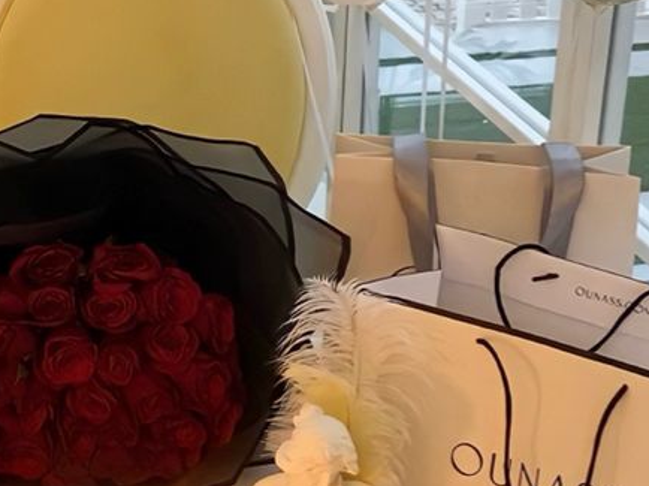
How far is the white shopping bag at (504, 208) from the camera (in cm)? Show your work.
Edge pixels: (328, 208), (638, 208)
Physical size ≈ 24.9 cm
Size in pixels = 638 - 328 = 310 px
Focal length ≈ 1410 px
Depth = focal length * physical size / size in pixels = 1410 * 24.9 / 310 = 113.3 cm
